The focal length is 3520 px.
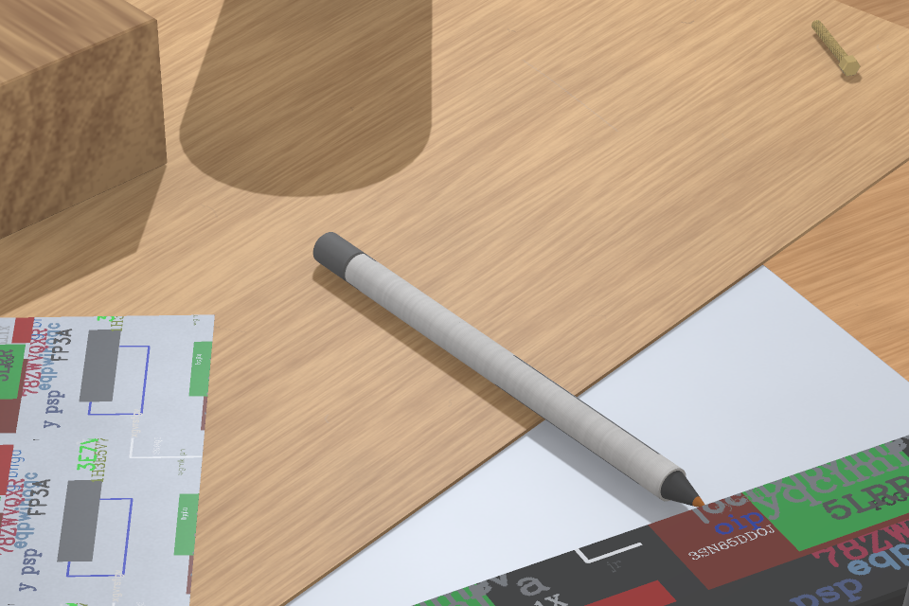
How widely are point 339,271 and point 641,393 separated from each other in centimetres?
8.6

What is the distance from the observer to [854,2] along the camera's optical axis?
7.944 feet

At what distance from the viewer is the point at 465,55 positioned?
964mm

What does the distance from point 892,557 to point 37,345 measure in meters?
0.24

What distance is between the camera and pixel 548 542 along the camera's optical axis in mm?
789

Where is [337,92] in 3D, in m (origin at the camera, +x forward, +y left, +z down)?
(0.949, 0.032, -0.057)

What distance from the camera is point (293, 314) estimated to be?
0.86 m

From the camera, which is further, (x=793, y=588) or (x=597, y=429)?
(x=597, y=429)

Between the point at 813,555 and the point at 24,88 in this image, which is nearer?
the point at 813,555

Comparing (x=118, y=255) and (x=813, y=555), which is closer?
(x=813, y=555)

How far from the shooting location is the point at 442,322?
0.84 meters

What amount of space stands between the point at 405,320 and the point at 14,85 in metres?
0.12

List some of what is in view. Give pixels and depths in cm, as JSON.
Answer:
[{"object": "bolt", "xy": [840, 54], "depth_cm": 95.5}]

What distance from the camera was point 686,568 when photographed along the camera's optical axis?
0.72m

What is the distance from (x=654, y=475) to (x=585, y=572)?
0.08 metres

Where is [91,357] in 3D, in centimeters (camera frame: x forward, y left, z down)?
(84.8, 8.7, 1.3)

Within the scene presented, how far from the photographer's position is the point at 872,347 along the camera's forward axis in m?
2.08

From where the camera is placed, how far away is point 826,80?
37.42 inches
